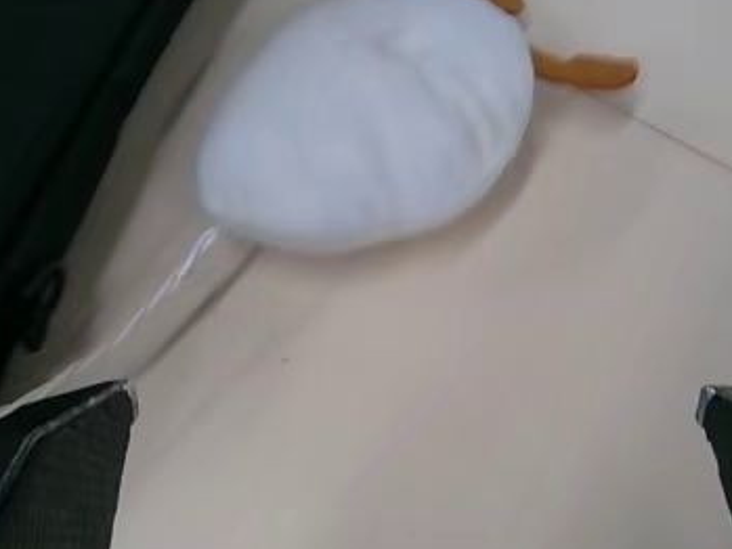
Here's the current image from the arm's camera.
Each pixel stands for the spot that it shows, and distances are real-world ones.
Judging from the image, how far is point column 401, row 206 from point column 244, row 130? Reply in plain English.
About 5 cm, straight-line.
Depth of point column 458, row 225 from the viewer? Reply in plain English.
23 cm.
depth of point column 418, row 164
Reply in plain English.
Close to 22 cm.
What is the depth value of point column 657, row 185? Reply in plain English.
The camera is 24 cm from point column 657, row 185.
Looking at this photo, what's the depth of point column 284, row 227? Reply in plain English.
I'd estimate 21 cm.
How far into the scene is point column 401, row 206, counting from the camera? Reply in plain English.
It's roughly 22 cm from the lens.
